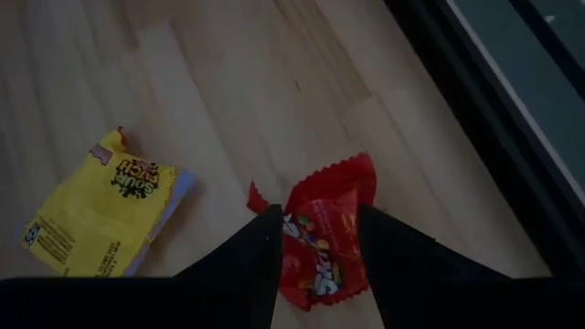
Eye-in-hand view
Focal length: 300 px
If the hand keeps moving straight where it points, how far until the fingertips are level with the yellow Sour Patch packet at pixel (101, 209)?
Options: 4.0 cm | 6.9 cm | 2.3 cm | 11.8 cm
4.0 cm

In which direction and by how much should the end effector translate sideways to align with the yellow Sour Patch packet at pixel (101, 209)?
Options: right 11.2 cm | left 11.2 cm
left 11.2 cm

